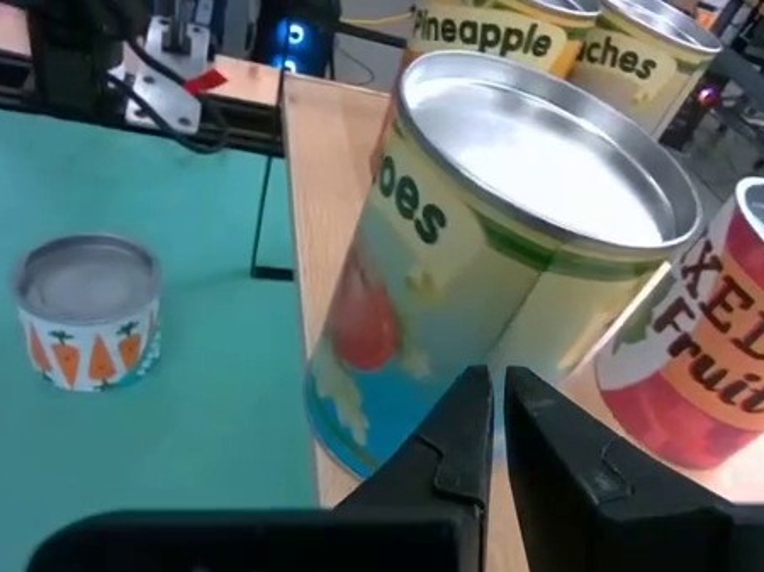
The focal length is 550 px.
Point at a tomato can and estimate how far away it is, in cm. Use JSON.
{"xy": [533, 206], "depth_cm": 10.2}
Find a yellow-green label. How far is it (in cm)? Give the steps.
Pixel: (496, 33)
Edge pixels: (415, 24), (566, 46)
Span in pixels = √((566 − 415)² + (46 − 24)²) = 153 px
Real span ≈ 5.9 cm
Distance = focal length × real span / span in pixels = 550 × 5.9 / 153 = 21.2 cm
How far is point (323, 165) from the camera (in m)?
0.249
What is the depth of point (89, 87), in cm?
39.6
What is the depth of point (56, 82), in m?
0.389
